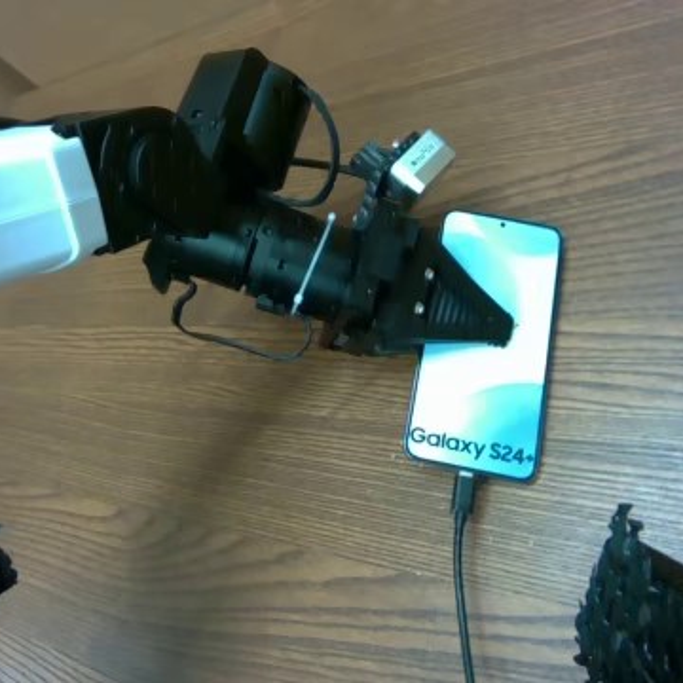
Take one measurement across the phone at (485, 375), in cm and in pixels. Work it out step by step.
Real size ≈ 16.0 cm
Opposite edges: (468, 469), (513, 221)
Size in pixels = √((513 − 468)² + (469 − 221)²) = 252 px
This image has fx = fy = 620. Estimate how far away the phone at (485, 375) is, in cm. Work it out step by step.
Distance from the camera = focal length × real size / size in pixels = 620 × 16.0 / 252 = 39.4 cm
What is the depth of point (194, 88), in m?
0.35
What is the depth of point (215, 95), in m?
0.34
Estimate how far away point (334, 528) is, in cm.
40.9
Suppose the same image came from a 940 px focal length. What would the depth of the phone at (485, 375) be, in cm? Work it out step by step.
Distance from the camera = focal length × real size / size in pixels = 940 × 16.0 / 252 = 59.7 cm
